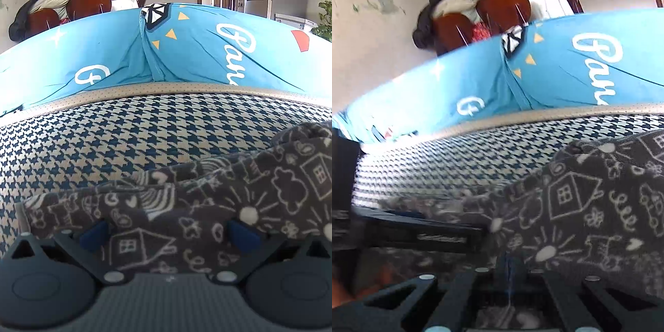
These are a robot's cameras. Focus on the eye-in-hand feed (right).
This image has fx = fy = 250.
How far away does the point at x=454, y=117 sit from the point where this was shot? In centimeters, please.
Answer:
58 centimeters
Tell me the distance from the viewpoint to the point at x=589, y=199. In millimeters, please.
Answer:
186 millimeters
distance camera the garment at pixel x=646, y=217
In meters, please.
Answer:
0.16 meters
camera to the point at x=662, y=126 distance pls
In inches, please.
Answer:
12 inches
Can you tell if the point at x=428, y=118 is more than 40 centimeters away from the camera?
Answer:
yes
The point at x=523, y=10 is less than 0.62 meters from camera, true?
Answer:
no
